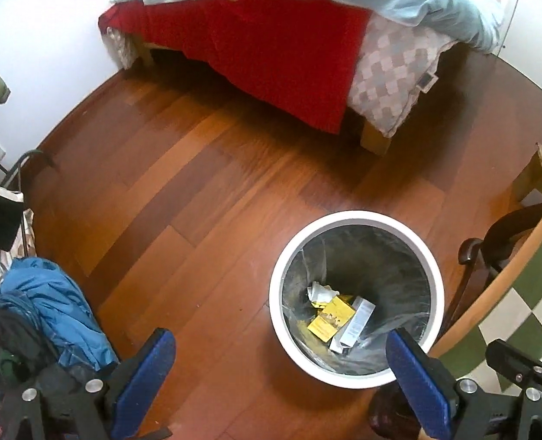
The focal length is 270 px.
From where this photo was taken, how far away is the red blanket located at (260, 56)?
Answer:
27.2 inches
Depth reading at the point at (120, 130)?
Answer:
40.0 inches
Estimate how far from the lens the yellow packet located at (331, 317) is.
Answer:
20.6 inches
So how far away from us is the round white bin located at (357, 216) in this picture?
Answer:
14.9 inches
